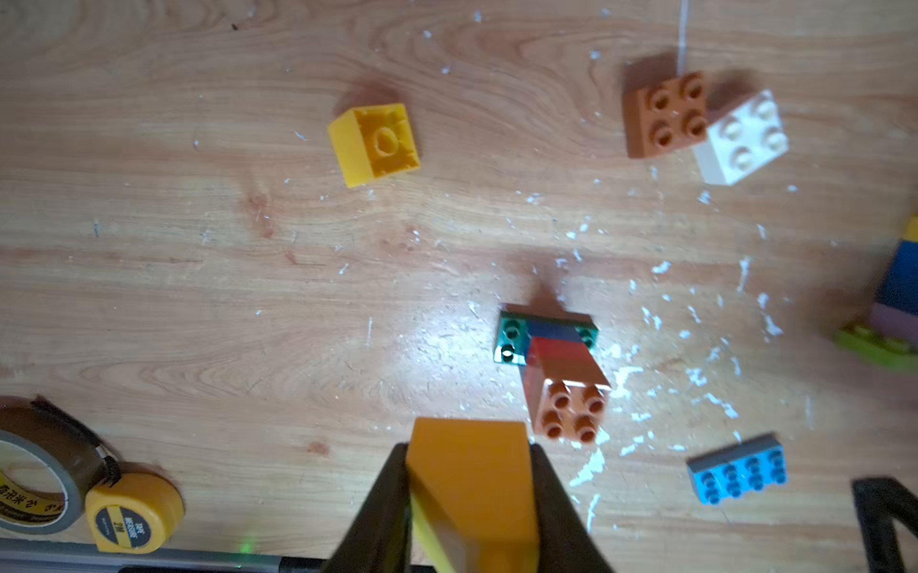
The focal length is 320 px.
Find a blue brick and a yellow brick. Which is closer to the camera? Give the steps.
Blue brick: at (737, 470), depth ~ 23.6 cm
Yellow brick: at (371, 136), depth ~ 16.3 cm
Comparison: 16.3 < 23.6
Answer: yellow brick
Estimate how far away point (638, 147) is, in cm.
17.3
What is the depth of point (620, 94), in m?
0.177
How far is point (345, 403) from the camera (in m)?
0.236
